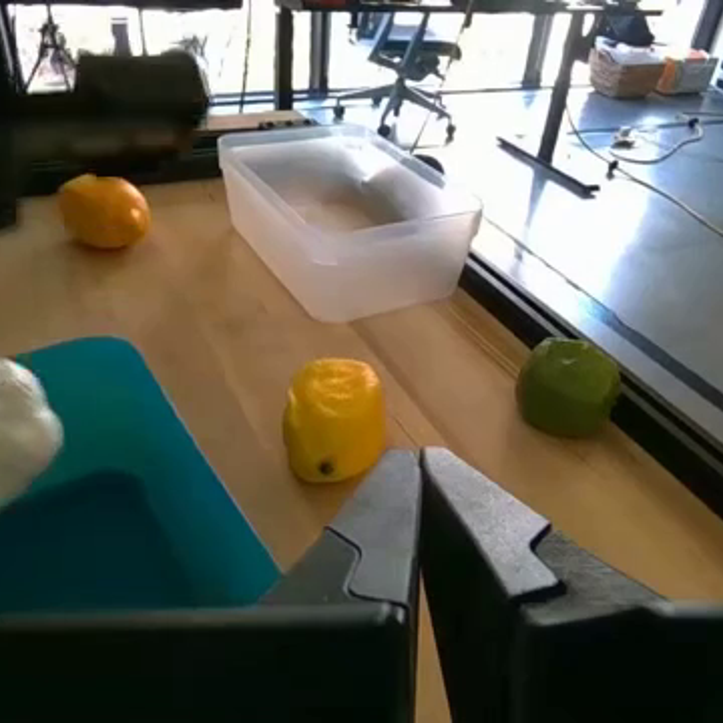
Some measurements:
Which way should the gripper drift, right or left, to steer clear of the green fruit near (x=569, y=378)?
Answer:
left
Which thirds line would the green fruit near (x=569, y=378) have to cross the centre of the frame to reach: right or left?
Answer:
left
